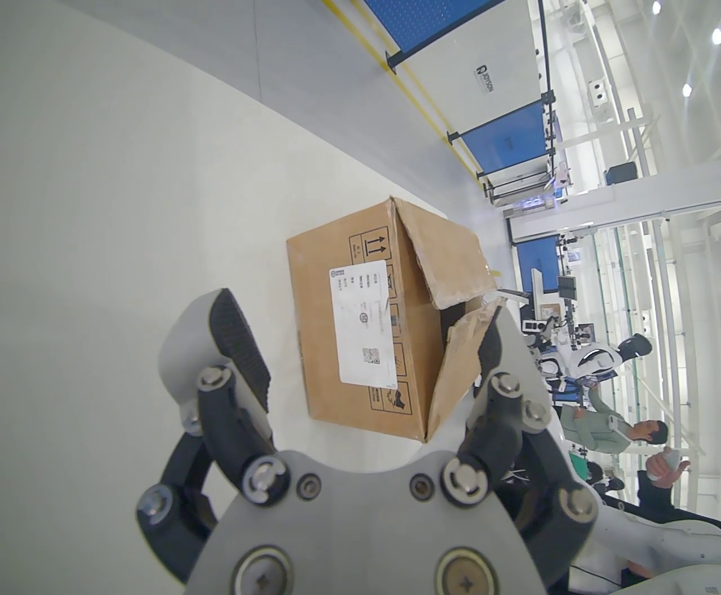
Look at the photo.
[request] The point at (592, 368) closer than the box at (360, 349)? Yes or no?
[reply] no
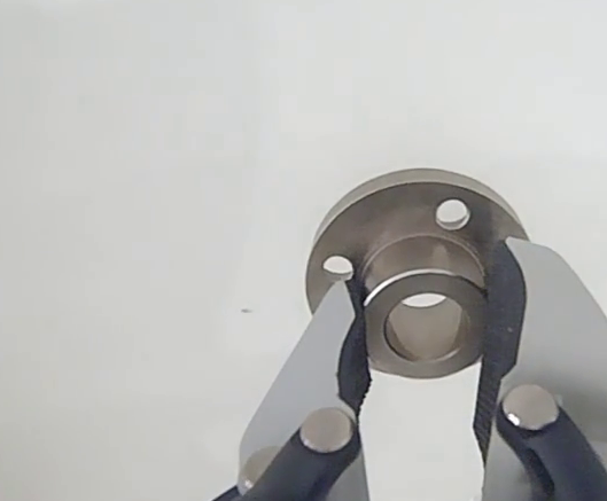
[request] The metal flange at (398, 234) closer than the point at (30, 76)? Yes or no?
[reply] yes
